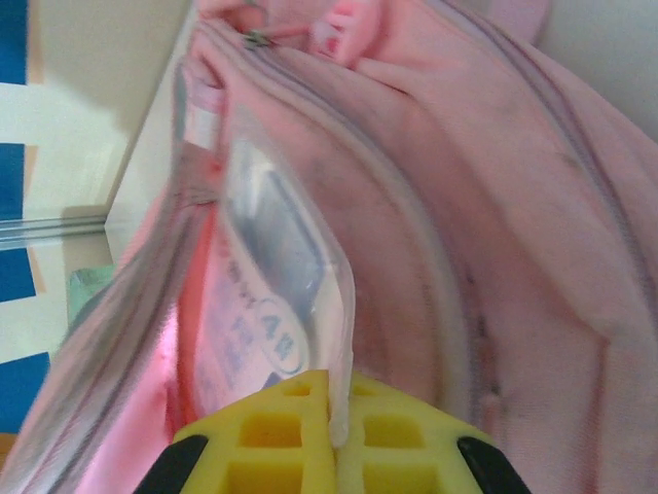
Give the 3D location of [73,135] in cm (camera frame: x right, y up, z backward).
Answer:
(-37.6, 16.5, -59.3)

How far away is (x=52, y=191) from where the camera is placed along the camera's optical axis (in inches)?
27.76

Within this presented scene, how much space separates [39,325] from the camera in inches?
29.05

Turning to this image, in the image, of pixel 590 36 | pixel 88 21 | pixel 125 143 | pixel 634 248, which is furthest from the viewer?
pixel 125 143

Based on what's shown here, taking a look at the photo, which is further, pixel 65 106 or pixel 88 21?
pixel 65 106

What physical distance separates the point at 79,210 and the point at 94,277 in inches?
9.13

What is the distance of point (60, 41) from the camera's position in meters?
0.447

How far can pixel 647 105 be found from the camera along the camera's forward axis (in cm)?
15.0

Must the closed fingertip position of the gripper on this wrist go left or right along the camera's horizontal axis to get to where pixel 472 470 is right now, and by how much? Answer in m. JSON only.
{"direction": "right", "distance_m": 0.019}

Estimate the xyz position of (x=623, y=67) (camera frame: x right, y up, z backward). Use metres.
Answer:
(0.114, 0.069, -0.153)

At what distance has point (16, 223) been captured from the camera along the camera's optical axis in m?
0.754

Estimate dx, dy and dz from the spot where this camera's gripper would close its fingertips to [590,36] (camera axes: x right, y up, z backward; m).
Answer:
(0.104, 0.118, -0.066)

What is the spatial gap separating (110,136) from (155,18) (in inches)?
9.17

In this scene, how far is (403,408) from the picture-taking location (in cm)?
7.3

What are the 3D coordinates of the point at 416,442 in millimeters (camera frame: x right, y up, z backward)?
(15, -33, -68)

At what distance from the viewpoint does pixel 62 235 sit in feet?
2.649

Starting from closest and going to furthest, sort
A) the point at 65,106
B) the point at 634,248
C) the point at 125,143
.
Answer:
1. the point at 634,248
2. the point at 65,106
3. the point at 125,143

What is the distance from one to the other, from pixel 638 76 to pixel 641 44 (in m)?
0.011

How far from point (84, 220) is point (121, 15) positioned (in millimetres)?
517

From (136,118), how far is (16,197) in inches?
10.93

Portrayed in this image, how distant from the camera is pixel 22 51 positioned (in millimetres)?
445

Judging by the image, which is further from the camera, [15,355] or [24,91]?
[15,355]

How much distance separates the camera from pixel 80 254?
82.0 centimetres

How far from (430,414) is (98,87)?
605mm

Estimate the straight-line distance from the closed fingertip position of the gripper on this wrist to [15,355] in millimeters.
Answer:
834

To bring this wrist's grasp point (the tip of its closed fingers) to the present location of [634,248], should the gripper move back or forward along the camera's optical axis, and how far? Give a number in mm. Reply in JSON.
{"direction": "forward", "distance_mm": 39}

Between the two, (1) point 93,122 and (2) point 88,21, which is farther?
(1) point 93,122
